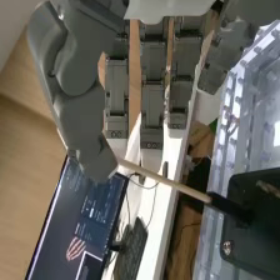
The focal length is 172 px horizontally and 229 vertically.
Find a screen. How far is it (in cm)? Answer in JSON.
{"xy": [71, 219], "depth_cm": 81.9}
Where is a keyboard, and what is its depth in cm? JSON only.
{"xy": [131, 250], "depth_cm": 69.2}
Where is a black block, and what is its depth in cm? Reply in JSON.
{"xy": [259, 231], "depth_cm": 14.8}
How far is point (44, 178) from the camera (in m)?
2.44
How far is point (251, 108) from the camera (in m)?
0.22
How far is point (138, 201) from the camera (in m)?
0.89
